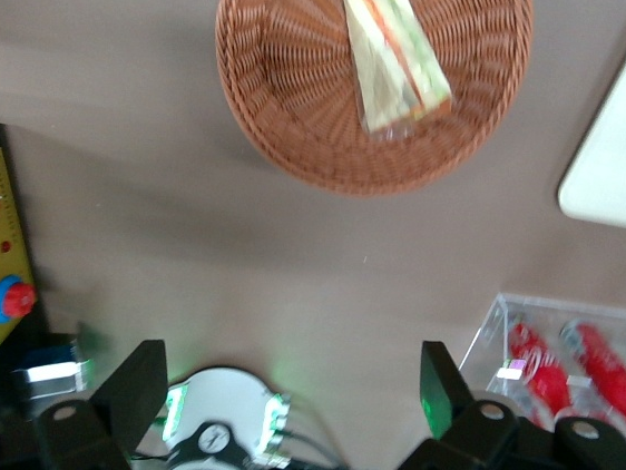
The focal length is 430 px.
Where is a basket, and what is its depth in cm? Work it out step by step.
Location: (280, 30)
Endpoints: (218, 65), (526, 65)
Apparent size = 526 − 218 = 308 px
Physical size ≈ 29.3 cm
Depth = focal length × physical size ÷ apparent size = 430 × 29.3 ÷ 308 = 40.9 cm
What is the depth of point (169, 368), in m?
0.68
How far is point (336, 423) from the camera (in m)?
0.76
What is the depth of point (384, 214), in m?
0.55
